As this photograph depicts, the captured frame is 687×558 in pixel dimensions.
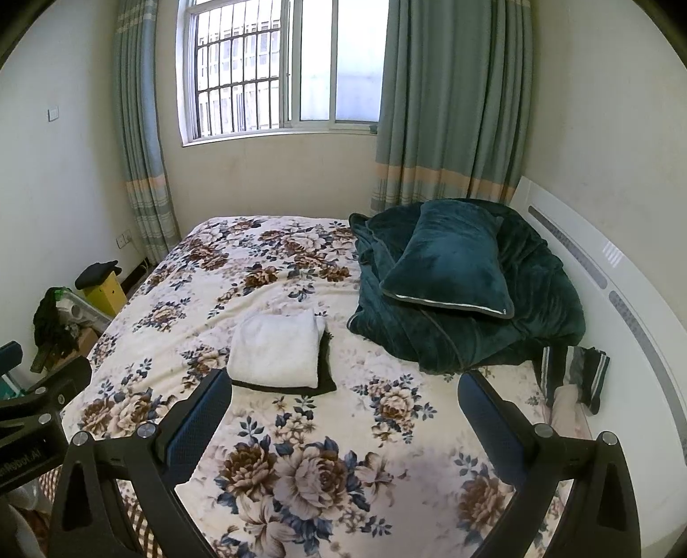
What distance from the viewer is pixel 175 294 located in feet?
3.25

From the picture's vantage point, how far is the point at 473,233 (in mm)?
922

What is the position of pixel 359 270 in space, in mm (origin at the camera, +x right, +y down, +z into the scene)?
(64, -34, 1126)

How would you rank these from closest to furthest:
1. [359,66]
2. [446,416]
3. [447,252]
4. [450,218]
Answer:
1. [446,416]
2. [447,252]
3. [450,218]
4. [359,66]

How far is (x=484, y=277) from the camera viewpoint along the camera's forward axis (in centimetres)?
72.5

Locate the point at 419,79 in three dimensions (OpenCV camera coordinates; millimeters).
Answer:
(397, -1070, 1126)

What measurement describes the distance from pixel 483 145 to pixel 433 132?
0.974ft

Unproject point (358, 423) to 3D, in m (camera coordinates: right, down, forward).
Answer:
(0.039, 0.370, 0.632)

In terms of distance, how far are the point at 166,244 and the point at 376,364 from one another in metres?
1.91

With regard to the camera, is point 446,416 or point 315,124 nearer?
point 446,416

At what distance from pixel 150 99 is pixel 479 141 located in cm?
212.3

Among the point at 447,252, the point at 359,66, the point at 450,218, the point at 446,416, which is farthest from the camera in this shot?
the point at 359,66

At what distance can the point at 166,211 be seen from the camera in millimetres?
1684

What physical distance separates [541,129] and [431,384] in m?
1.47

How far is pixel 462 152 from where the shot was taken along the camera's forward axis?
4.431 ft

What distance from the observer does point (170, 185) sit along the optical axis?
5.494 feet

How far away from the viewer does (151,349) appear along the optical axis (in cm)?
75.0

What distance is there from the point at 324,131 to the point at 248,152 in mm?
501

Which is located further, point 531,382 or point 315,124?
point 315,124

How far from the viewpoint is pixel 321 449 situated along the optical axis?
1.869 feet

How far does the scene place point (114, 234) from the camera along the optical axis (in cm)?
151.9

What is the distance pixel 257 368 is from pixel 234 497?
35.0 cm

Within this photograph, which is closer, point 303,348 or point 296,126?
point 303,348
